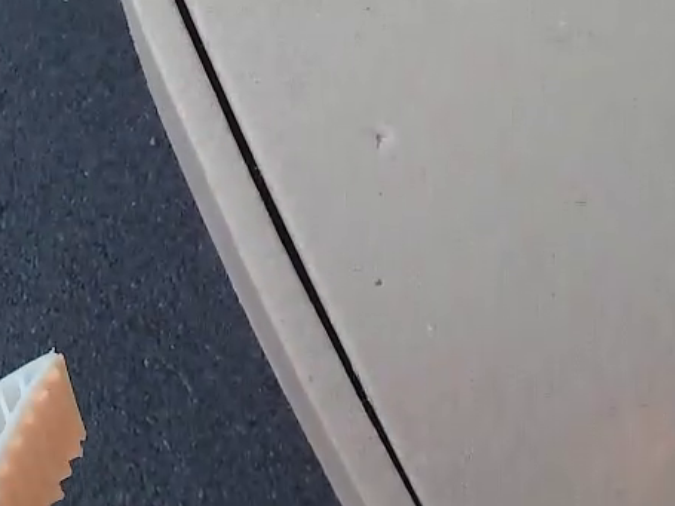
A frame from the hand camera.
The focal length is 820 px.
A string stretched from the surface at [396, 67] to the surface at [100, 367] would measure 114 millimetres.
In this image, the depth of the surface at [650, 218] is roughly 113 millimetres.
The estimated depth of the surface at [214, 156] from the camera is 109 millimetres.
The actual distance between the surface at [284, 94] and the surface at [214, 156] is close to 13 millimetres.
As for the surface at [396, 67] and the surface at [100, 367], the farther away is the surface at [100, 367].
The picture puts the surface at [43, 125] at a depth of 196 millimetres.
